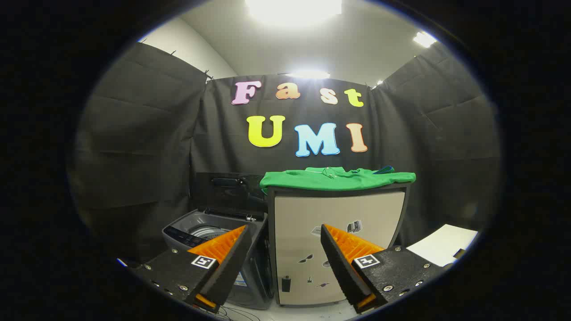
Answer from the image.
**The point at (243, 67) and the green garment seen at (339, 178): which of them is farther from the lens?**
point at (243, 67)

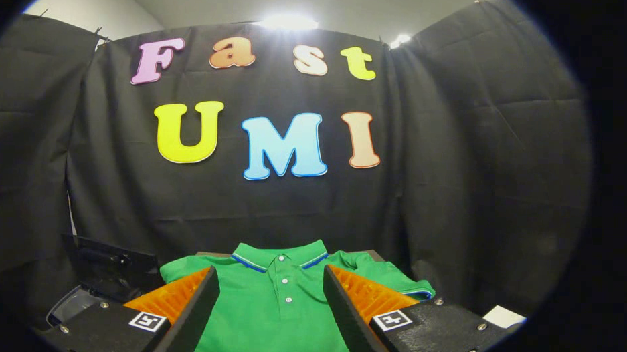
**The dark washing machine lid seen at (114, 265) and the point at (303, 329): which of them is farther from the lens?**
dark washing machine lid seen at (114, 265)

